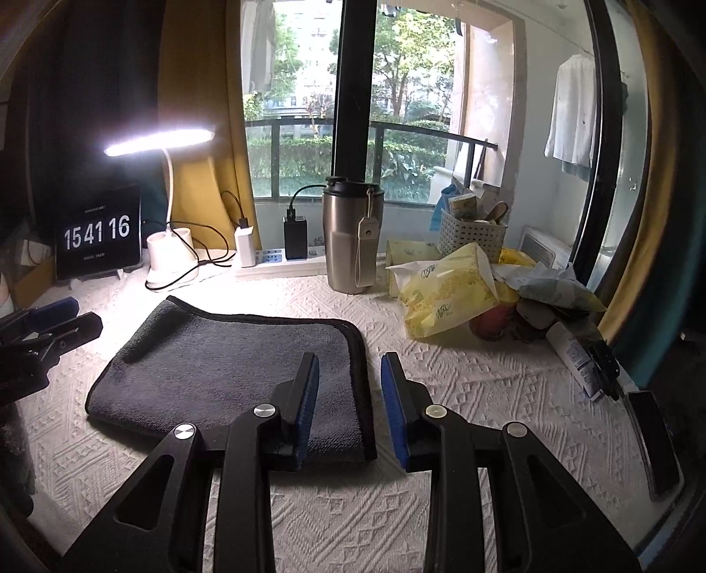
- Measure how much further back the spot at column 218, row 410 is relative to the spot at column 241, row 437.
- That's about 13.9 centimetres.
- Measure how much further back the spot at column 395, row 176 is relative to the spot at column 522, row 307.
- That's about 179.0 centimetres.
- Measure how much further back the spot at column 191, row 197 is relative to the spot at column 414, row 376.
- That's about 14.7 centimetres.
